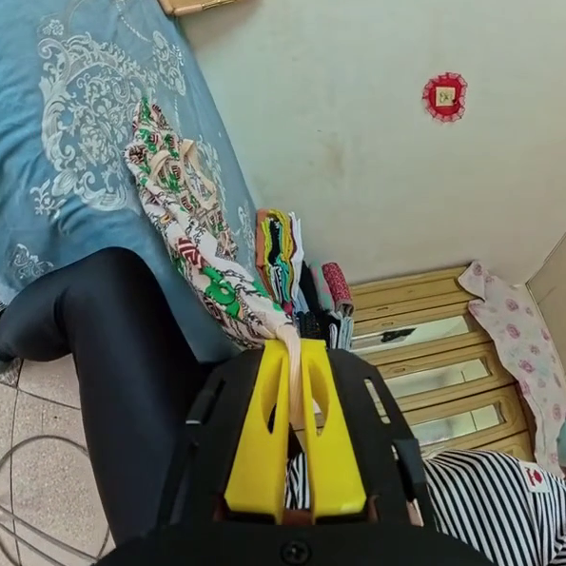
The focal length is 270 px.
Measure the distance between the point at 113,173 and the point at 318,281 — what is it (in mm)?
1760

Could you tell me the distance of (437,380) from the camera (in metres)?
1.998

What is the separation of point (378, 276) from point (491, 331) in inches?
49.21

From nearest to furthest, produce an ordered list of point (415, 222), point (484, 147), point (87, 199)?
1. point (87, 199)
2. point (484, 147)
3. point (415, 222)

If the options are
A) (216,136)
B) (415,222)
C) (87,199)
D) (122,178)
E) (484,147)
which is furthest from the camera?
(415,222)

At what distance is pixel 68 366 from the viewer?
803 mm

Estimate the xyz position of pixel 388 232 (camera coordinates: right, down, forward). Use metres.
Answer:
(0.886, -0.459, 2.197)

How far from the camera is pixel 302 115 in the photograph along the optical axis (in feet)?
4.629

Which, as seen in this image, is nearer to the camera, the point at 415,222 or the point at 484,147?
the point at 484,147

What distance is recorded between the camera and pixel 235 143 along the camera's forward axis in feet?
4.938

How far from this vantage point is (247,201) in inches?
65.54

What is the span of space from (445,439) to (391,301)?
4.530 feet

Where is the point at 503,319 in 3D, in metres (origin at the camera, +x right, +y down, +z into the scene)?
(2.127, 0.221, 2.044)

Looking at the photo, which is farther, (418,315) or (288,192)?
(418,315)

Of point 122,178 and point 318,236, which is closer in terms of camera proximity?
point 122,178

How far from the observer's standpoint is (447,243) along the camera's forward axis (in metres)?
2.304

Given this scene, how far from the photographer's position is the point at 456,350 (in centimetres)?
209.4

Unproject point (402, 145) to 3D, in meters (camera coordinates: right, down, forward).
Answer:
(0.750, -0.937, 1.566)

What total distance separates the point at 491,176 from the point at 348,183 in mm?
1183

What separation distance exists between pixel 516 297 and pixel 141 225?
318.5cm

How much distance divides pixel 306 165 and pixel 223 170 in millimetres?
641

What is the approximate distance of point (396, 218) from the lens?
2.079m

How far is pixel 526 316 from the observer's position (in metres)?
2.007
